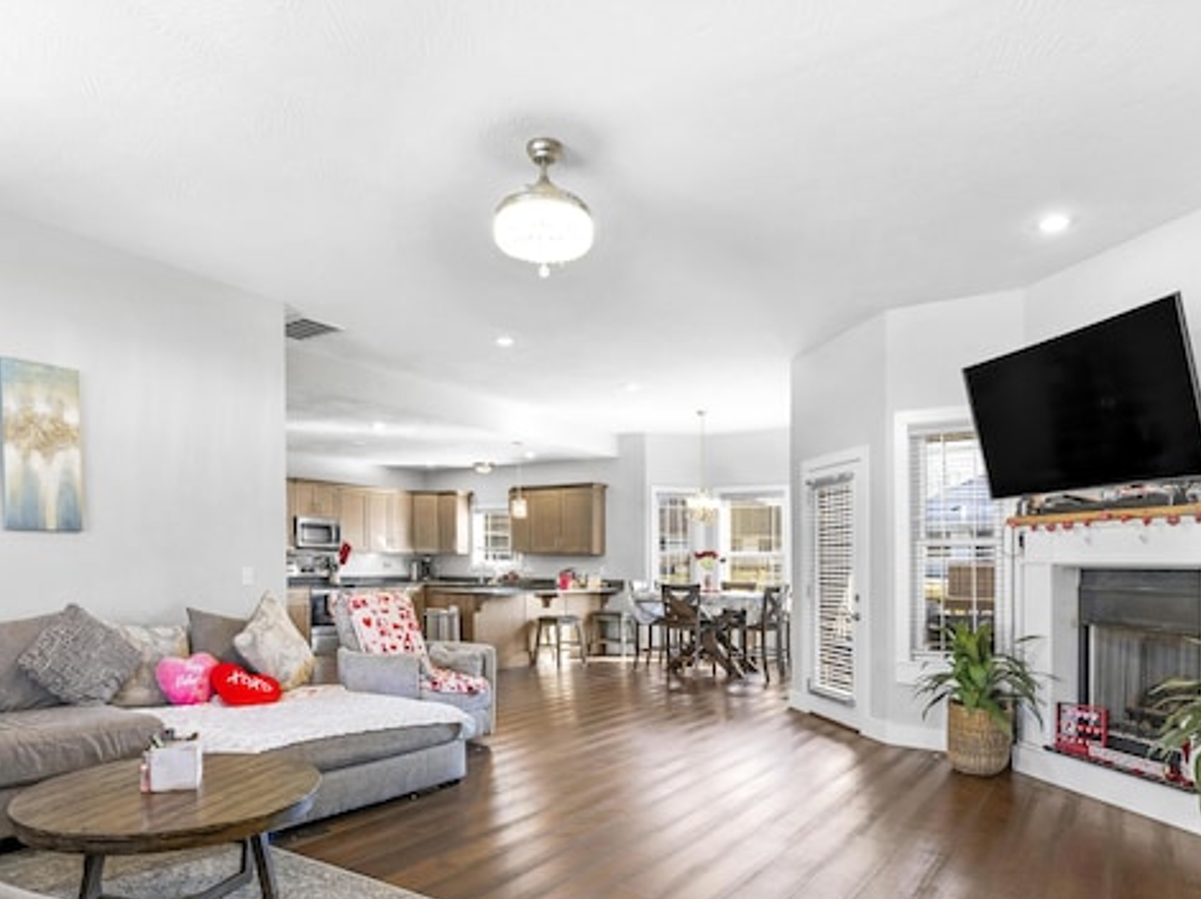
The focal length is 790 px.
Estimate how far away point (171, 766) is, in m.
2.54
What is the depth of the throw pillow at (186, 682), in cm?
405.9
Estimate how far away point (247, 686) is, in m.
4.11
